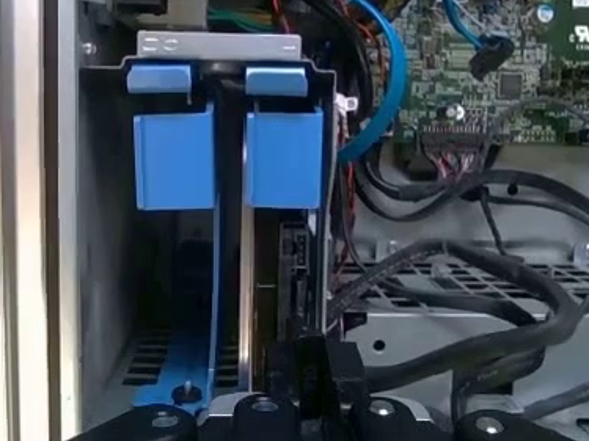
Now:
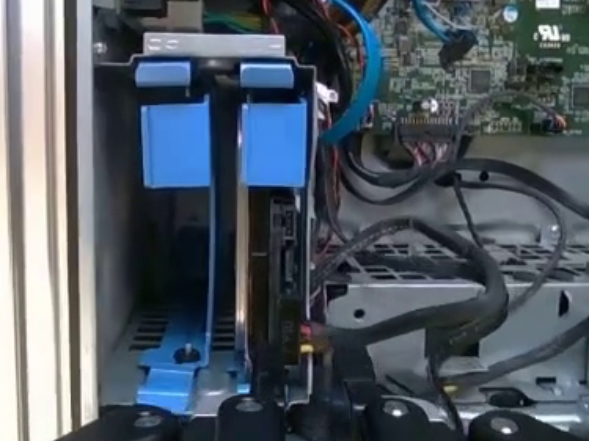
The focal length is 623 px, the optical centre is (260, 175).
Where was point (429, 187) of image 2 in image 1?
[454, 202]
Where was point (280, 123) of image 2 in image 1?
[292, 135]
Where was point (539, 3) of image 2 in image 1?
[576, 2]
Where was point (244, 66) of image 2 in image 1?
[250, 71]
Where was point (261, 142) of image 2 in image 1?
[270, 156]
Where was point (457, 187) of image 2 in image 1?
[485, 202]
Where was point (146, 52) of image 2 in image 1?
[141, 54]
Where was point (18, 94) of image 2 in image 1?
[10, 98]
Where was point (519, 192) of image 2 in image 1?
[553, 208]
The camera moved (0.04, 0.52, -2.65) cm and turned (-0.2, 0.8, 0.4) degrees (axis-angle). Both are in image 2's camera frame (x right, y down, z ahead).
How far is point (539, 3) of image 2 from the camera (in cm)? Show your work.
Same point in image 1: (576, 2)
Lens distortion: small
Without the rotation = (576, 2) rotated by (0.2, -0.8, -0.4) degrees = (564, -1)
Parallax in x = 564 − 539 = 25 px
Pixels from centre = 564 − 260 = 304 px
Depth = (focal length × move right − pixels from centre × move ahead) ÷ parallax = (623 × 0.04 − 304 × (-2.65)) ÷ 25 = (24.92 − (-805.6)) ÷ 25 = 830.52 ÷ 25 = 33.2 cm
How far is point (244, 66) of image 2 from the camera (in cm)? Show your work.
Same point in image 1: (250, 71)
Lens distortion: small
Without the rotation = (250, 71) rotated by (0.2, -0.8, -0.4) degrees = (241, 69)
Parallax in x = 241 − 244 = -3 px, too small to triangulate
Estimated depth ≈ 19.1 cm
